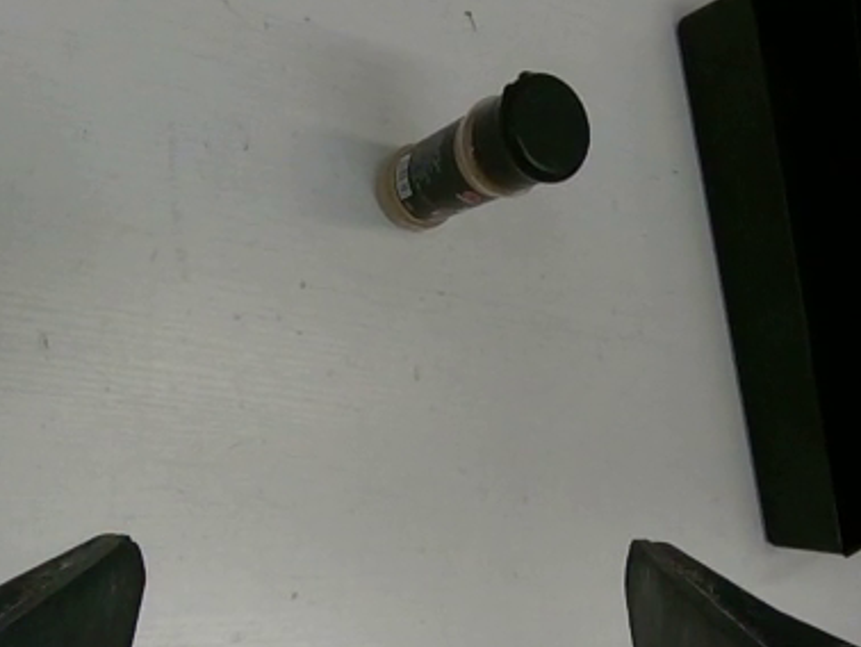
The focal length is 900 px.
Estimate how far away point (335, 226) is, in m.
0.405
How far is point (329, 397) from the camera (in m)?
0.405
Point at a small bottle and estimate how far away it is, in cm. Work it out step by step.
Pixel: (522, 140)
Endpoints: (459, 118), (505, 194)
Apparent size = √((505 - 459)² + (194 - 118)²) = 89 px
True size ≈ 3.5 cm
Depth = focal length × true size / apparent size = 900 × 3.5 / 89 = 35.4 cm
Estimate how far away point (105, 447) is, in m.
0.357
